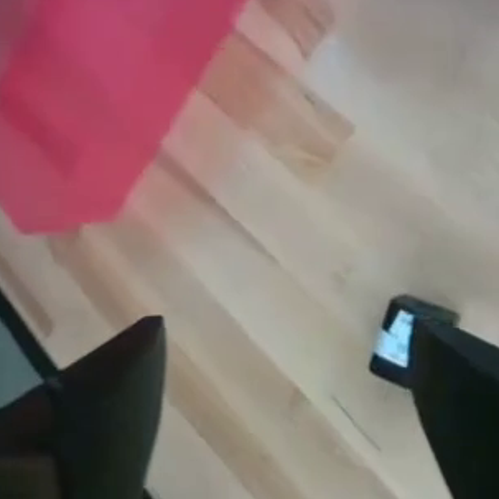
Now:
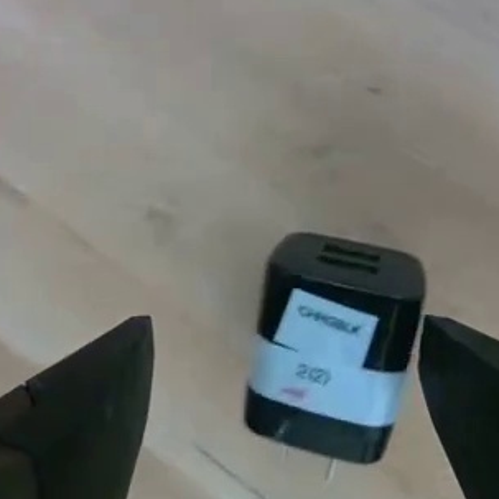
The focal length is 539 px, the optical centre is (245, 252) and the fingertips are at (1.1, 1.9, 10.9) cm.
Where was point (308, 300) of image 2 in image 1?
[406, 315]
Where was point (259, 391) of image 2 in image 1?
[379, 354]
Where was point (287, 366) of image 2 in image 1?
[392, 344]
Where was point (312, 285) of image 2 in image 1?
[408, 309]
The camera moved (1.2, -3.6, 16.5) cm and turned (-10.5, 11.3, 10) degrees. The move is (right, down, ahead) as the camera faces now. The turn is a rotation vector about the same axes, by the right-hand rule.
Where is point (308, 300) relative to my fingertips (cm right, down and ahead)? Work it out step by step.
Same point in image 1: (406, 315)
Lens distortion: small
With the camera's turn undone = (406, 315) rotated by (10.5, -11.3, -10) degrees = (295, 197)
Parallax in y = 197 - 300 = -103 px
Pixels from centre = 197 - 252 = -55 px
Depth = (focal length * move down - pixels from centre * move ahead) / parallax = (539 * (-3.6) - (-55) * 16.5) / (-103) = (-1940.4 - (-907.5)) / (-103) = -1032.9 / (-103) = 10.0 cm
Right of the camera = (x - centre x) * depth / focal length = (308 - 245) * 10.0 / 539 = 1.2 cm
Down from the camera = (y - centre y) * depth / focal length = (300 - 252) * 10.0 / 539 = 0.9 cm
From the fingertips = (right, down, depth) - fingertips = (1.2, 0.9, 10.0) - (1.1, 1.9, 10.9) = (0.1, -1.0, -0.9) cm
If I closed now, would that point be between the fingertips? maybe
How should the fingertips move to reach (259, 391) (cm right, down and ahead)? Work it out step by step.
Same point in image 1: (379, 354)
Lens distortion: small
With the camera's turn undone = (379, 354) rotated by (10.5, -11.3, -10) degrees = (276, 238)
Parallax in y = 238 - 391 = -153 px
Pixels from centre = 238 - 252 = -14 px
Depth = (focal length * move down - pixels from centre * move ahead) / parallax = (539 * (-3.6) - (-14) * 16.5) / (-153) = (-1940.4 - (-231)) / (-153) = -1709.4 / (-153) = 11.2 cm
Right of the camera = (x - centre x) * depth / focal length = (259 - 245) * 11.2 / 539 = 0.3 cm
Down from the camera = (y - centre y) * depth / focal length = (391 - 252) * 11.2 / 539 = 2.9 cm
From the fingertips = (right, down, depth) - fingertips = (0.3, 2.9, 11.2) - (1.1, 1.9, 10.9) = (-0.8, 1.0, 0.3) cm
If I closed now, would that point be between the fingertips? maybe
